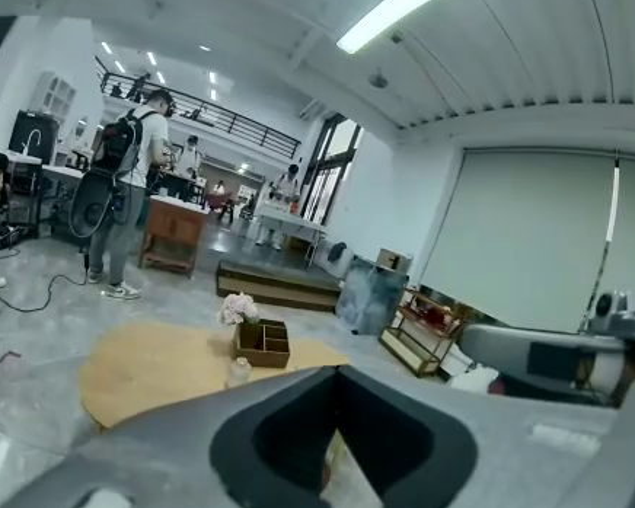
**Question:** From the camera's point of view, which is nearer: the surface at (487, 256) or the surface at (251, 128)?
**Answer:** The surface at (487, 256).

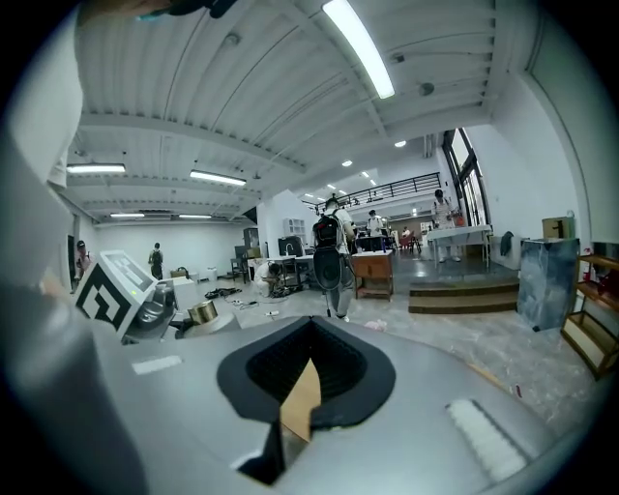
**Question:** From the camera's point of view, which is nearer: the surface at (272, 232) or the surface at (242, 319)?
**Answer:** The surface at (242, 319).

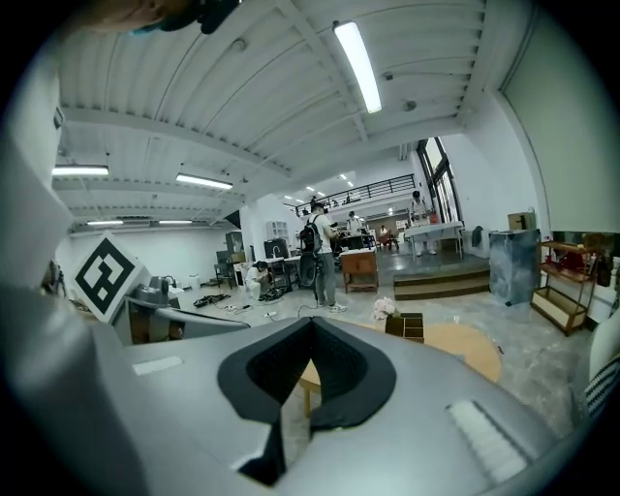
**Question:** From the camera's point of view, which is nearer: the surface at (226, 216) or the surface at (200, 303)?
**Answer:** The surface at (200, 303).

